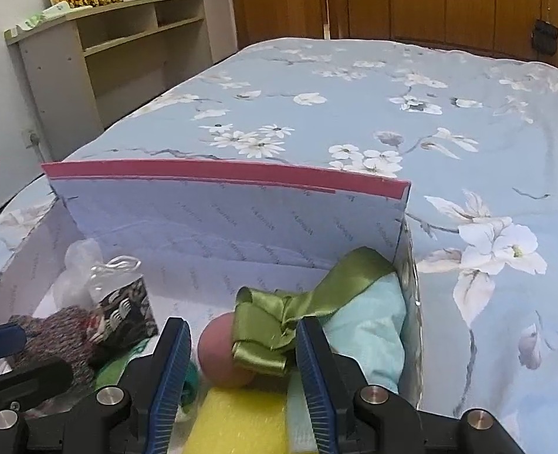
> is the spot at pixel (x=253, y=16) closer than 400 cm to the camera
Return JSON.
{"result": true}
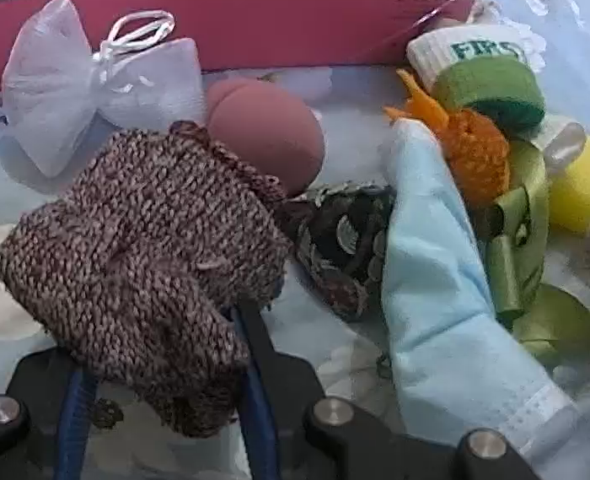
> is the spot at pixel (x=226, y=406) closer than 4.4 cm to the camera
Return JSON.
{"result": false}
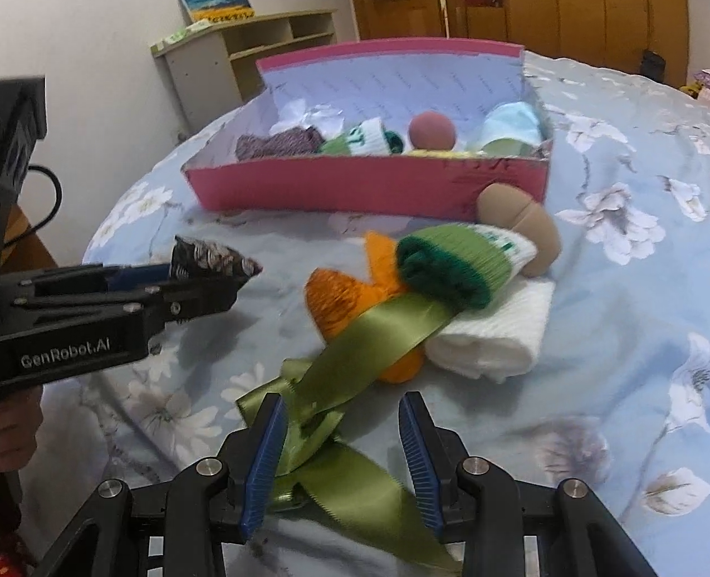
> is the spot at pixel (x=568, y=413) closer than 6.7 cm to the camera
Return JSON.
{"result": false}
